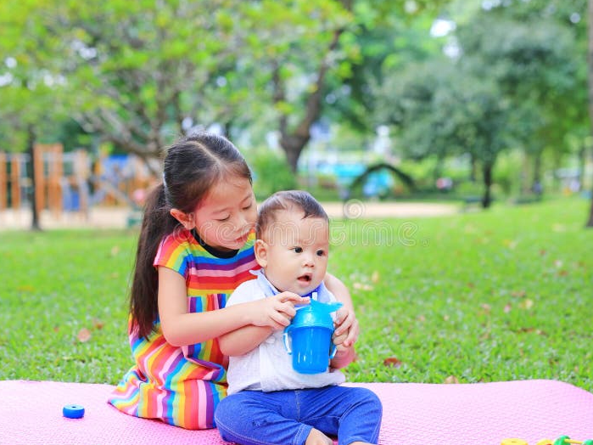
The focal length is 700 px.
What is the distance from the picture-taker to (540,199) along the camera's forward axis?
66.9 ft

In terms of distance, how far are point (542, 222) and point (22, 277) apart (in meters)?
7.30

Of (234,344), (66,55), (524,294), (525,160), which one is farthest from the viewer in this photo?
(525,160)

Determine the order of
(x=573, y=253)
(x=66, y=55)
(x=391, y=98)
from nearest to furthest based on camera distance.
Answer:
(x=573, y=253) → (x=66, y=55) → (x=391, y=98)

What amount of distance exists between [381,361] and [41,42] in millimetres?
7601

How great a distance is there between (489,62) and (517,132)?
242 cm

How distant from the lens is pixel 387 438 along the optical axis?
2548 millimetres

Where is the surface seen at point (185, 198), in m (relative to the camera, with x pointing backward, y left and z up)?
(-2.52, 0.40, 0.09)

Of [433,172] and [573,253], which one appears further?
[433,172]

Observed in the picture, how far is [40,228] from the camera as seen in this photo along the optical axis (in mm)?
13988

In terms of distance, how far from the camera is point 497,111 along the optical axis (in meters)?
18.0

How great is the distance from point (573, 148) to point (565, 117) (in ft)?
37.7

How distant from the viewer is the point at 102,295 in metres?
5.66

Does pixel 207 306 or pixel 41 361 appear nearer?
pixel 207 306

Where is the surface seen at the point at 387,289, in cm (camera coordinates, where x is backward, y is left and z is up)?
(-555, -73, -53)

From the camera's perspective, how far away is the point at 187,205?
99.5 inches

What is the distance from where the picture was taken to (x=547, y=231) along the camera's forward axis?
9.06 m

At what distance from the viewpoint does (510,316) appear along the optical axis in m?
4.86

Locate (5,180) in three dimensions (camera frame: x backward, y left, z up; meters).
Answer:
(-17.45, 7.28, 1.05)

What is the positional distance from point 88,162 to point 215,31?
37.5 ft

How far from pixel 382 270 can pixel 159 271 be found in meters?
3.85

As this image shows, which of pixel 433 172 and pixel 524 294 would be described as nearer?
pixel 524 294

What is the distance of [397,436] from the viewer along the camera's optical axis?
258cm
